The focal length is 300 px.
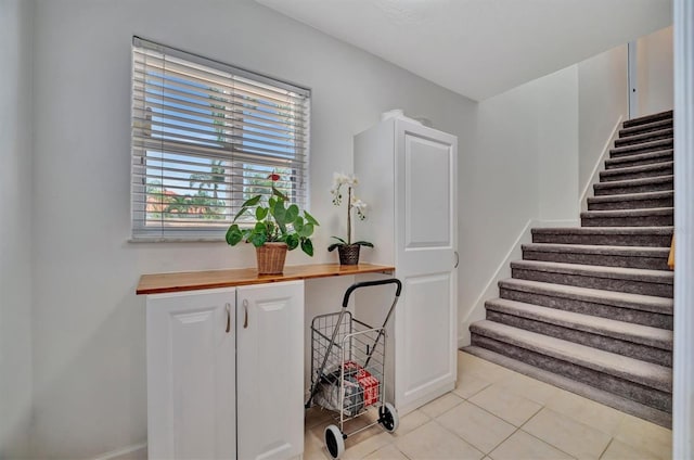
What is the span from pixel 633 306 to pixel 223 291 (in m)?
3.05

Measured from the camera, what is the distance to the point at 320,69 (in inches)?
82.4

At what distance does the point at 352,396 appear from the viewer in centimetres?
170

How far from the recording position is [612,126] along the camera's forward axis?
15.0 feet

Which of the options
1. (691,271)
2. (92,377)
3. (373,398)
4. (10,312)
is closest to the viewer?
(691,271)

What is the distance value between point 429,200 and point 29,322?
2.18m

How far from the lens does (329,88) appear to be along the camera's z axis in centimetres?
213

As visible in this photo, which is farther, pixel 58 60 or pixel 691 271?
pixel 58 60

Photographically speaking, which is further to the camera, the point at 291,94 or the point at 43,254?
the point at 291,94

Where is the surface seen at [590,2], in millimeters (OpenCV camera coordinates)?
(1438, -1342, 1761)

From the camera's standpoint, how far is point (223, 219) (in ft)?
5.78

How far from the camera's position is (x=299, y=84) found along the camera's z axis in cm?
200

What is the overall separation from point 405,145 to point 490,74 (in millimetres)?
1340

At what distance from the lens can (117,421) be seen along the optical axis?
1.47 m

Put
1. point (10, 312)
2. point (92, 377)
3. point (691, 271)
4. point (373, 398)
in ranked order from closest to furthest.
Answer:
1. point (691, 271)
2. point (10, 312)
3. point (92, 377)
4. point (373, 398)

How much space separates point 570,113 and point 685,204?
4039 millimetres

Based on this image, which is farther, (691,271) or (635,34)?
(635,34)

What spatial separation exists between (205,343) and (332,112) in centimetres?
166

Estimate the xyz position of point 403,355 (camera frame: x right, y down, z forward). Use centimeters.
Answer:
(37, 81, 192)

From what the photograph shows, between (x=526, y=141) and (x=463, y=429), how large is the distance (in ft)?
10.6

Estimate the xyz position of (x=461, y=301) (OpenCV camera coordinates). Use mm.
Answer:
(1151, 715, 3000)

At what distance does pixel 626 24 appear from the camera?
192cm

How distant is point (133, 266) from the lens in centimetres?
150
